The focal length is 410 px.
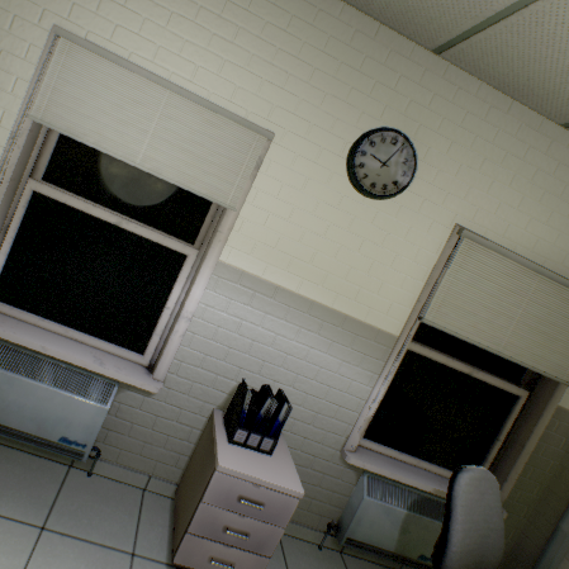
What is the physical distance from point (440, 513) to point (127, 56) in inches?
145

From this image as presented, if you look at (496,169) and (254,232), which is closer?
(254,232)

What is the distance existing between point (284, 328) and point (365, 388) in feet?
2.39

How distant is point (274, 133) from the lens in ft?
7.77

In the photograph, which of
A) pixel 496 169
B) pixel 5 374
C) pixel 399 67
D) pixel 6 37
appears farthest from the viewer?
pixel 496 169

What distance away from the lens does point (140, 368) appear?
8.56 ft

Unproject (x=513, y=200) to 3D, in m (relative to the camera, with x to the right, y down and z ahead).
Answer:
(1.51, -0.57, 2.84)

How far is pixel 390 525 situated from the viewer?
307 centimetres

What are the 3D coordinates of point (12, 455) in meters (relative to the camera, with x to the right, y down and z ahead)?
(-1.68, 1.04, 2.42)

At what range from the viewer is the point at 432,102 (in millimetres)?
2562

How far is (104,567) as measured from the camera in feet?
6.97

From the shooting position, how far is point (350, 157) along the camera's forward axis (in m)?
2.47

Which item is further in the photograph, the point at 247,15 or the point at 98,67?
the point at 247,15

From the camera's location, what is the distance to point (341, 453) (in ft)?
9.79

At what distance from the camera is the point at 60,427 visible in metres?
2.39

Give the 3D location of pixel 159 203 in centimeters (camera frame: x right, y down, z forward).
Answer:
(-81, -53, 250)

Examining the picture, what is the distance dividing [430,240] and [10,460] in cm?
296

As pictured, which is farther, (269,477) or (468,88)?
(468,88)

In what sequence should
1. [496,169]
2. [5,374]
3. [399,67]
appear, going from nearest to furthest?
[5,374] < [399,67] < [496,169]

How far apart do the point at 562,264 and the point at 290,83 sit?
7.38 ft

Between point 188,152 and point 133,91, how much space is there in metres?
0.44

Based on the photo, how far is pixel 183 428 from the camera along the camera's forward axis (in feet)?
8.89

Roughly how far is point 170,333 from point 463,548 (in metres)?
1.90
